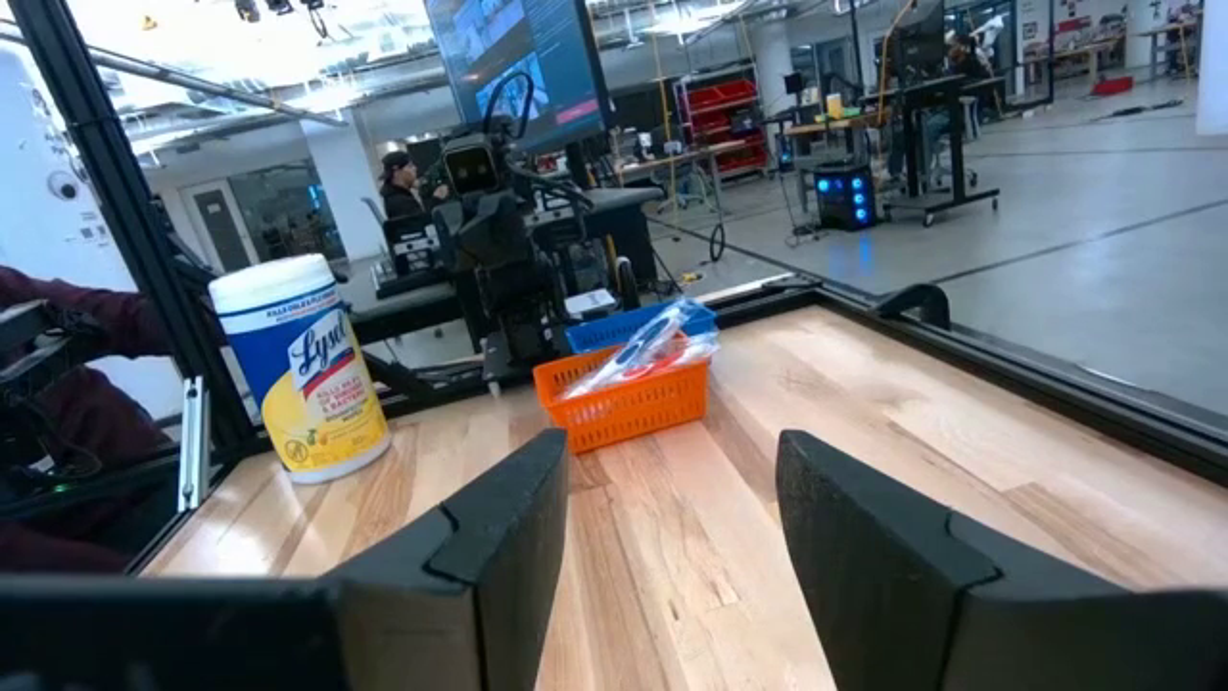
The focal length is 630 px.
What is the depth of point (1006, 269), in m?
3.222
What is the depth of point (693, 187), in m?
5.584
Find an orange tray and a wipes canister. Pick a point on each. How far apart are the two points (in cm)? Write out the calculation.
Orange tray: pixel (634, 409), depth ≈ 52.8 cm
Wipes canister: pixel (279, 306), depth ≈ 55.7 cm
Difference in the image plane ≈ 33.0 cm
Depth difference = 55.7 − 52.8 = 2.9 cm
Total distance = √(difference in the image plane² + depth difference²) = √(33.0² + 2.9²) = 33.1 cm
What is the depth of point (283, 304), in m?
0.558
